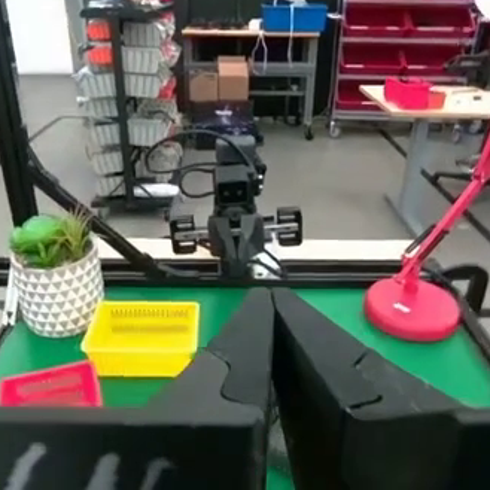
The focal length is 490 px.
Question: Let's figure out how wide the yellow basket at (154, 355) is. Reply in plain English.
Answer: Side to side, the width of the yellow basket at (154, 355) is about 15.7 cm.

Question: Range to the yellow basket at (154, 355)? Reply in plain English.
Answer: From where the picture was taken, the yellow basket at (154, 355) is about 62.8 cm away.

